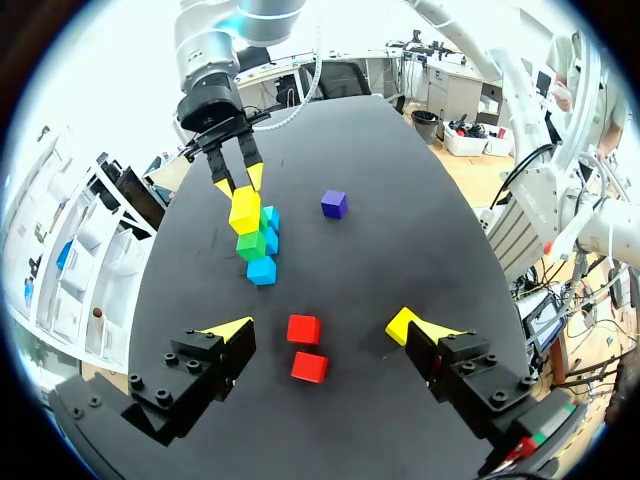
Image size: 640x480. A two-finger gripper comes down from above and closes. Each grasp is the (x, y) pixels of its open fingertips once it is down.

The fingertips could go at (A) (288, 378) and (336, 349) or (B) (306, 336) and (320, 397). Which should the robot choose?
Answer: A

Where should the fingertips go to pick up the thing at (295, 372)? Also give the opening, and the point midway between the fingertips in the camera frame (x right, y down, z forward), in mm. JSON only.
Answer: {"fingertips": [[290, 362], [336, 371]], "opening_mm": 54, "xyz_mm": [-19, 140, 211]}

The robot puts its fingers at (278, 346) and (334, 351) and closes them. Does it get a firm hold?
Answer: No

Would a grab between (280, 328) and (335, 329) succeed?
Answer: Yes

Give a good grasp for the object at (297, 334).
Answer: [[286, 329], [328, 335]]

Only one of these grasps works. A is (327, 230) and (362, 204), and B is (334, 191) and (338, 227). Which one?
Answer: B

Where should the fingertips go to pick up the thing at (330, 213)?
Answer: [[315, 202], [357, 214]]

